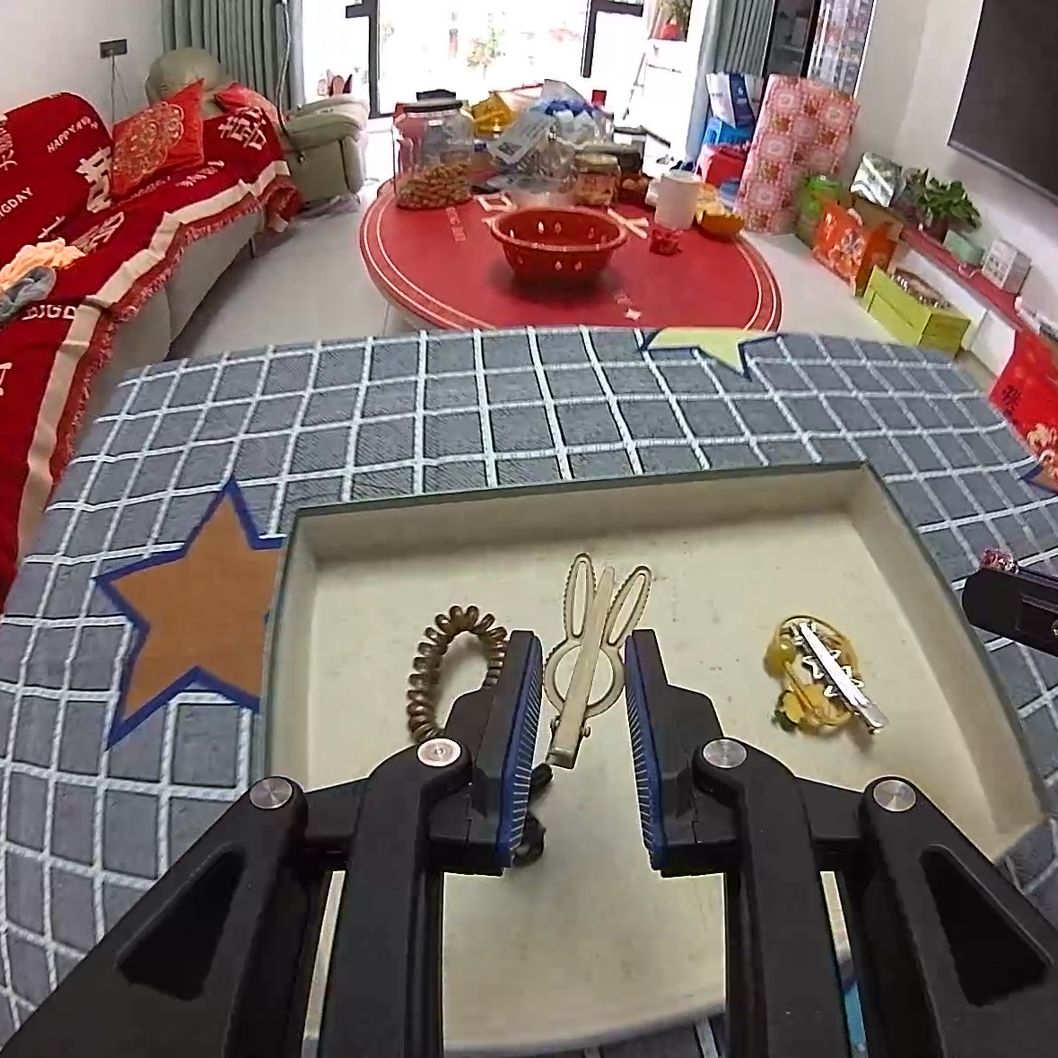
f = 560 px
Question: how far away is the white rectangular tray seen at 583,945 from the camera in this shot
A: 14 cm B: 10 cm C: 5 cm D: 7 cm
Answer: A: 14 cm

